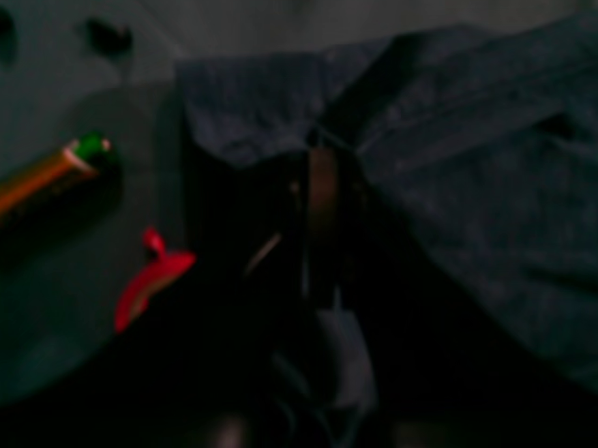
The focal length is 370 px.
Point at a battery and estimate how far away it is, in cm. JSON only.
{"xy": [82, 162], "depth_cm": 13.2}
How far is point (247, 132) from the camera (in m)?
0.143
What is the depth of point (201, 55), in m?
0.143
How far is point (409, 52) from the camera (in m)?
0.150
